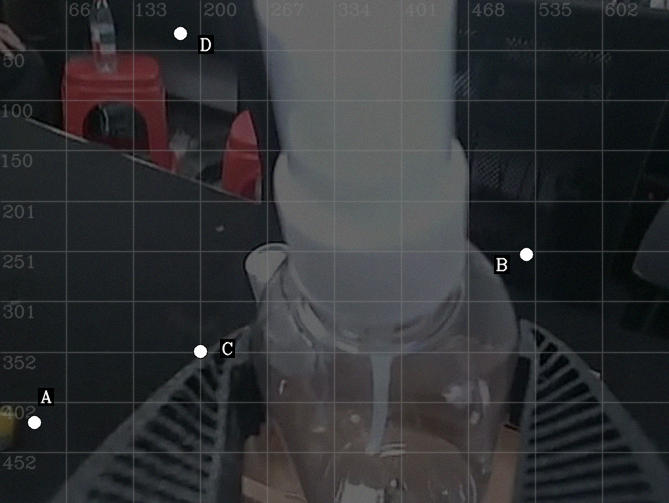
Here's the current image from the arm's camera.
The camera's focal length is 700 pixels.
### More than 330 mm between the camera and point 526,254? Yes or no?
yes

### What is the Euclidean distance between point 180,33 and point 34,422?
around 1991 mm

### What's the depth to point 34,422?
around 366 mm

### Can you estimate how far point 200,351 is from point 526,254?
around 406 mm

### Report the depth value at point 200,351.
around 416 mm

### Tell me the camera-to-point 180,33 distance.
around 2175 mm

